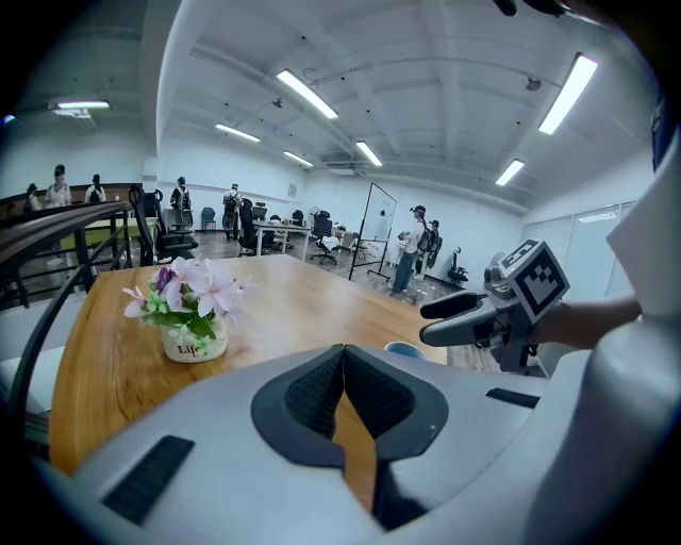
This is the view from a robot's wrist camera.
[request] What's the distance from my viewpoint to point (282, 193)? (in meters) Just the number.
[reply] 5.918
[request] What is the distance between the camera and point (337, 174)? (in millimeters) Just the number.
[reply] 5693
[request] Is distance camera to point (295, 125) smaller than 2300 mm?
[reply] No
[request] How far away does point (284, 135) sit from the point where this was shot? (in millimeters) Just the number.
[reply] 4117
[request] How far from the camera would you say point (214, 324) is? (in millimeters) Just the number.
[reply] 220
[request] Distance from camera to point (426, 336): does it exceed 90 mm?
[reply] Yes
